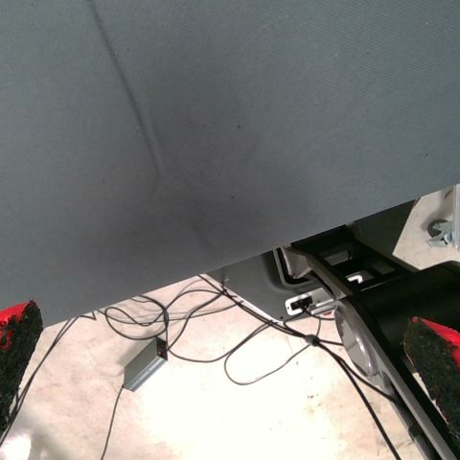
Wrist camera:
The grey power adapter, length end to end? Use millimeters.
229 mm, roughly.

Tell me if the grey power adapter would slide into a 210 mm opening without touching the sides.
yes

